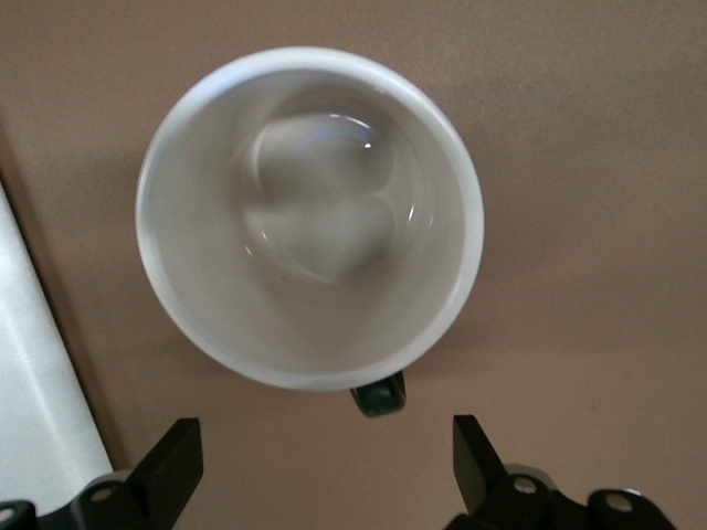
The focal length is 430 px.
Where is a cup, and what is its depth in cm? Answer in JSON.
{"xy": [310, 209], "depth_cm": 19.9}
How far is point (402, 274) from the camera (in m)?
0.185
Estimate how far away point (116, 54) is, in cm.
18.2
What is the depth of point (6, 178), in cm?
20.0
